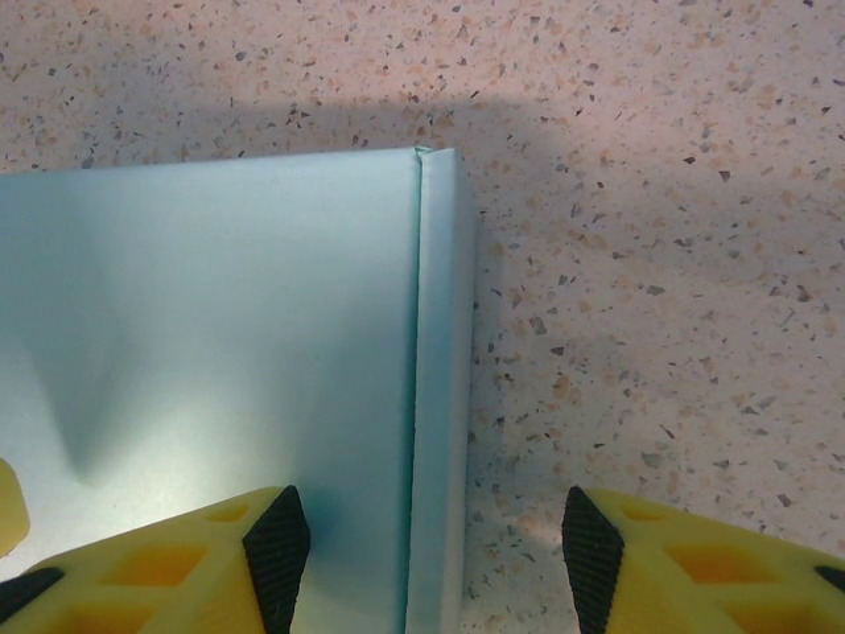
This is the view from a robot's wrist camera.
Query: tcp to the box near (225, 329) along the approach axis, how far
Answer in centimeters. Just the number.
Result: 2.2
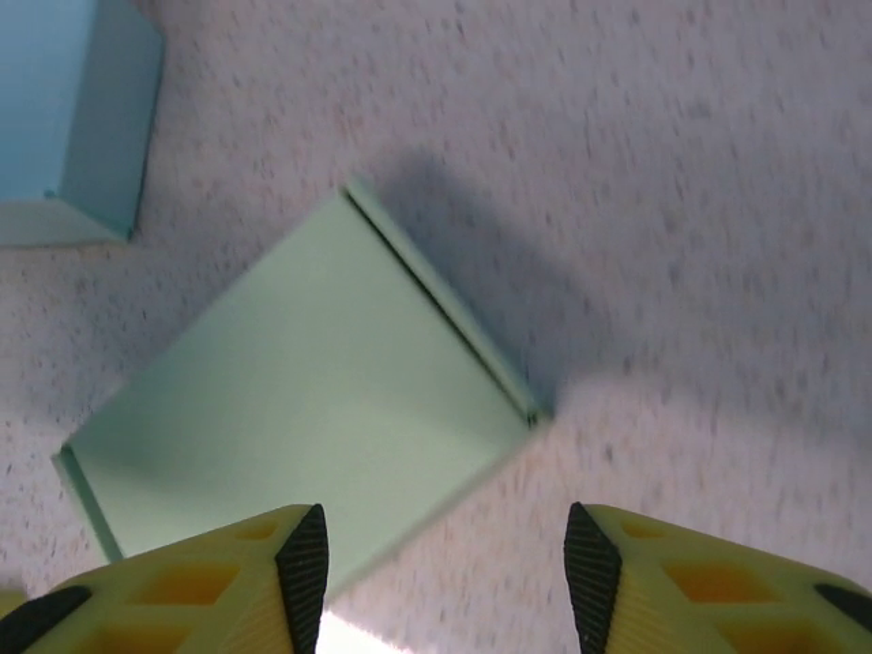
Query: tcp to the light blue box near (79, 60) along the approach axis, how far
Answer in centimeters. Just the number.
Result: 18.1
